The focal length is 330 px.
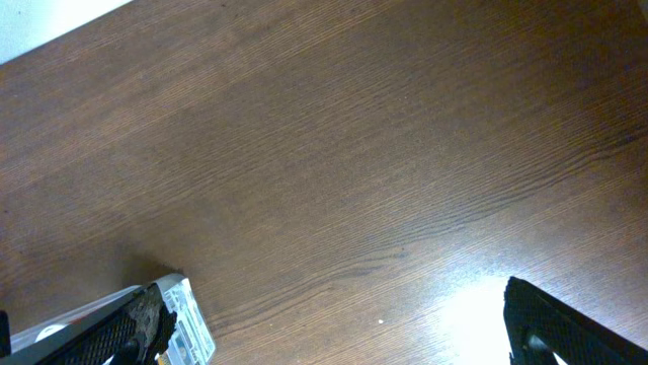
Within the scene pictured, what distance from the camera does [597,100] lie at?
386mm

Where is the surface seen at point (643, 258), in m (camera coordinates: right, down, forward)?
(0.381, 0.091, 0.386)

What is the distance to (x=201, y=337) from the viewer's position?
37.7 cm

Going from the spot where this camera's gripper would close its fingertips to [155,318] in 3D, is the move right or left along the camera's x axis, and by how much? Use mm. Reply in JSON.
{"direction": "left", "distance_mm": 42}

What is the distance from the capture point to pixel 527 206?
388mm

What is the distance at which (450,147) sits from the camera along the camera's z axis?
1.278ft

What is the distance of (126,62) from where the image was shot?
39.9 cm

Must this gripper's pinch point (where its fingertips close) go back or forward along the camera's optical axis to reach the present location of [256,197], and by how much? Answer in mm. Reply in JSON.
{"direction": "forward", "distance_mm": 299}

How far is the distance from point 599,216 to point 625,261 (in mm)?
60

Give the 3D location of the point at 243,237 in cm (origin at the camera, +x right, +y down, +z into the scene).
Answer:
(-9.3, 6.8, 39.4)

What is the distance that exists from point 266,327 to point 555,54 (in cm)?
47.6

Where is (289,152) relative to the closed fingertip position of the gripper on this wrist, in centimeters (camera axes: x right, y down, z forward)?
(-3.8, -6.9, 29.9)

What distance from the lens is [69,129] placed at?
0.400 metres

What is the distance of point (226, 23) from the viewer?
1.302ft

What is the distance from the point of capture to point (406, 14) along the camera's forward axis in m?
0.392

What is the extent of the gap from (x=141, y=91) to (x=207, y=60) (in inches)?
3.52

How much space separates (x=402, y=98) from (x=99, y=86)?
0.369m

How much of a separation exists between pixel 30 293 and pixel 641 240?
0.738 m

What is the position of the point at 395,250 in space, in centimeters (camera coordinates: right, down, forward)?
(8.8, 8.3, 39.1)

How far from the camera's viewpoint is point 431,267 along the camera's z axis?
39.0cm

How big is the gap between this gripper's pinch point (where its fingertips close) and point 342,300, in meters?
0.317

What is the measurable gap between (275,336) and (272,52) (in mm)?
341
